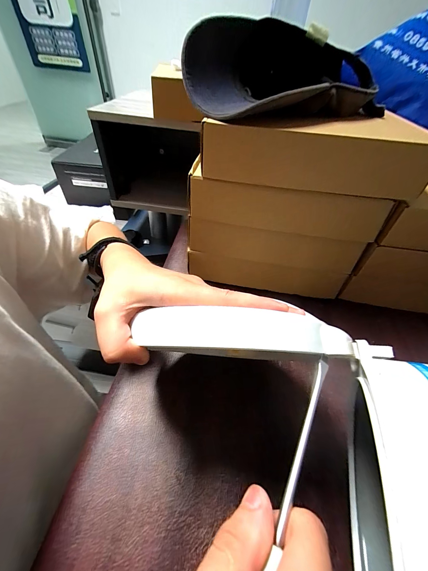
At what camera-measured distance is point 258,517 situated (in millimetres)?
100

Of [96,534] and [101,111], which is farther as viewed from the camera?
[101,111]

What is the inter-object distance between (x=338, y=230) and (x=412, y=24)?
1.283 feet

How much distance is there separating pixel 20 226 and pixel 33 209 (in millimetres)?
30

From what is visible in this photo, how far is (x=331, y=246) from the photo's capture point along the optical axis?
349 millimetres

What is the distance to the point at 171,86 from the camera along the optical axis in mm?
410

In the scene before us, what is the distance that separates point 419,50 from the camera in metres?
0.386

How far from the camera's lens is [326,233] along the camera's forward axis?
13.16 inches

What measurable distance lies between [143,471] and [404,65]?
0.693 metres

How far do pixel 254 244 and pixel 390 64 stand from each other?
0.389 metres

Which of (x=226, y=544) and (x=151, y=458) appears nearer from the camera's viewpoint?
(x=226, y=544)

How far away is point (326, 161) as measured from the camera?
27.7cm

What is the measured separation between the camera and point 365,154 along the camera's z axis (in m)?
0.264

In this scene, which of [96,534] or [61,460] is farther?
[61,460]

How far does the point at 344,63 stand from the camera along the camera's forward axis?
0.385 m

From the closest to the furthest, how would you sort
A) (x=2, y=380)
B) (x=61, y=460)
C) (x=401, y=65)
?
(x=2, y=380) → (x=61, y=460) → (x=401, y=65)

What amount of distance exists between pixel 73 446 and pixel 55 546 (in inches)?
3.08

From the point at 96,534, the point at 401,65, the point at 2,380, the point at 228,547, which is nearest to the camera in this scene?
the point at 228,547

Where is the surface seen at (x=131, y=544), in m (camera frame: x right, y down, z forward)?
(-0.073, 0.230, 0.208)

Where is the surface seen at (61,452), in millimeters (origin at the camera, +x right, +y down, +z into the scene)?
(-160, 175, 246)

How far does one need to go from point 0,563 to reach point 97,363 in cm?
28.0

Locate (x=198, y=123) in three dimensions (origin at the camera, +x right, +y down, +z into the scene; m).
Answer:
(-0.030, -0.309, 0.447)

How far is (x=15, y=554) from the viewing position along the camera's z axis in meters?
0.192
